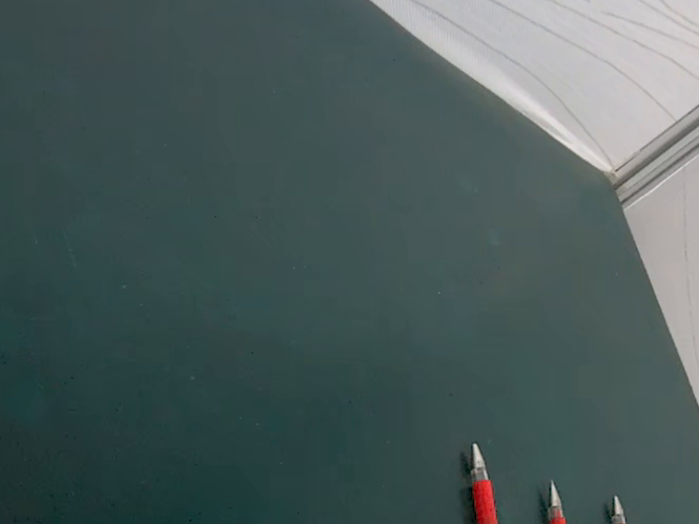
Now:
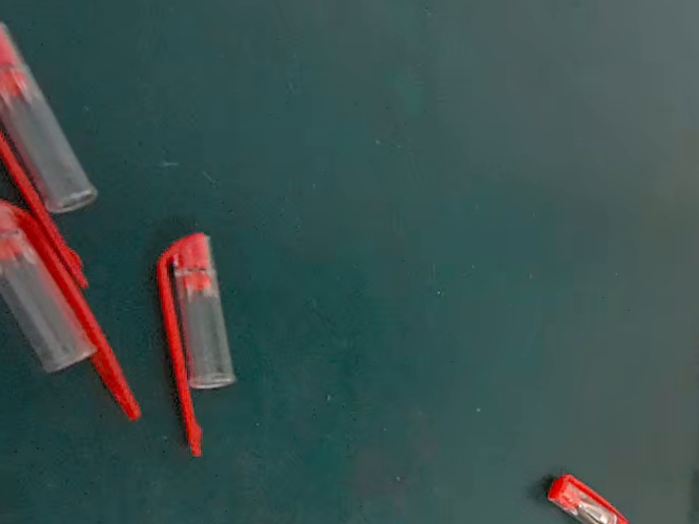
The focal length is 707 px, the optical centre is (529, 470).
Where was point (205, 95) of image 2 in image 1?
out of view
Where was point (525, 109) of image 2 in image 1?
[181, 369]
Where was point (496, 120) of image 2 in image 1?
[147, 390]
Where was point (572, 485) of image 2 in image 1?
out of view
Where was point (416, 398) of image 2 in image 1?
out of view
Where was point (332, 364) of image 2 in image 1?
out of view
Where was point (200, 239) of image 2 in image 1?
out of view
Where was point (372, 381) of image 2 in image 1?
out of view
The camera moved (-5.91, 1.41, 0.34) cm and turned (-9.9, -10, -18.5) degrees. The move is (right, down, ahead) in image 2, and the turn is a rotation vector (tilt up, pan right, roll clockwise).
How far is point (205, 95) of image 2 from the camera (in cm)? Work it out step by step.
Match in image 1: out of view, so can't triangulate
Estimated depth ≈ 18.5 cm
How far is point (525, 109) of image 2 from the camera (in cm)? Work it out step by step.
Match in image 1: (181, 369)
Lens distortion: small, but non-square pixels can throw off triangulation
Estimated depth ≈ 27.3 cm
